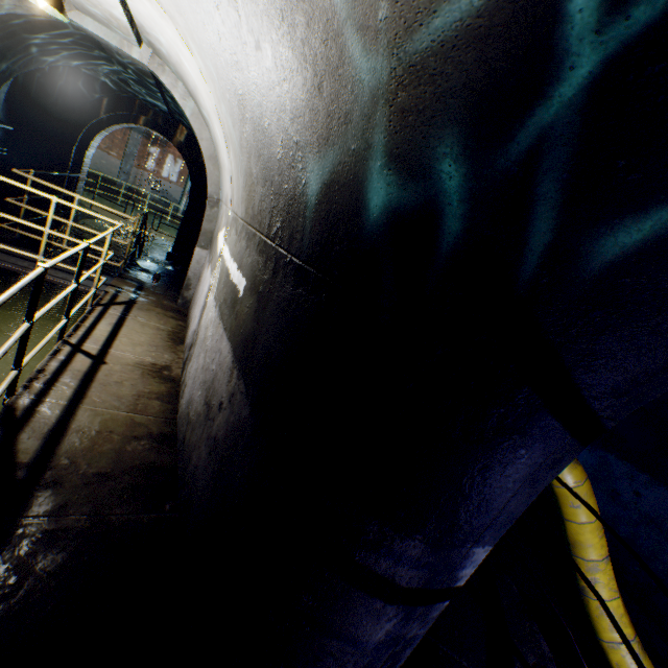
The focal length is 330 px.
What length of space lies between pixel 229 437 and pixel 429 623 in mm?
1695

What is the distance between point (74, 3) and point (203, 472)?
633 cm

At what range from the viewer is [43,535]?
6.91 feet

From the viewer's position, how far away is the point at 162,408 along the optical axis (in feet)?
12.2

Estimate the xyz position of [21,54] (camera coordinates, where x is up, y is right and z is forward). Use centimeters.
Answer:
(526, -589, 630)

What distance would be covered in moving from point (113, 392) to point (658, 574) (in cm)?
777

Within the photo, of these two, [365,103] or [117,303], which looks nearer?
[365,103]

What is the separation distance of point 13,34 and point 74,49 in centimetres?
117

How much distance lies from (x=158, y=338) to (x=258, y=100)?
413cm

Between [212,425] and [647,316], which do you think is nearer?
[647,316]

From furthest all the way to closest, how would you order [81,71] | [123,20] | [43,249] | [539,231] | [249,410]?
1. [81,71]
2. [43,249]
3. [123,20]
4. [249,410]
5. [539,231]

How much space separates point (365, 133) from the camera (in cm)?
126

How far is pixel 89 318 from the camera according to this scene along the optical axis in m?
4.75

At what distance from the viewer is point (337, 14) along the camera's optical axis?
1150 millimetres

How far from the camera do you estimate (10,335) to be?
523cm

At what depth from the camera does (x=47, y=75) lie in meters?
8.74

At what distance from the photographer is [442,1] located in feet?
3.03

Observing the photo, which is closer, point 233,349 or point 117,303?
point 233,349

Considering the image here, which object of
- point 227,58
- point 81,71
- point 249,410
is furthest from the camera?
point 81,71

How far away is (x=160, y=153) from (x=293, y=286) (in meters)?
27.6

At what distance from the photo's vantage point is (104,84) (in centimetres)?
948

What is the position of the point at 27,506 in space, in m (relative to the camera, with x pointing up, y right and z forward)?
(-1.15, -2.03, 2.22)

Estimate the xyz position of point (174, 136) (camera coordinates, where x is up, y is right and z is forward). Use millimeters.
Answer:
(6727, -5413, 11359)
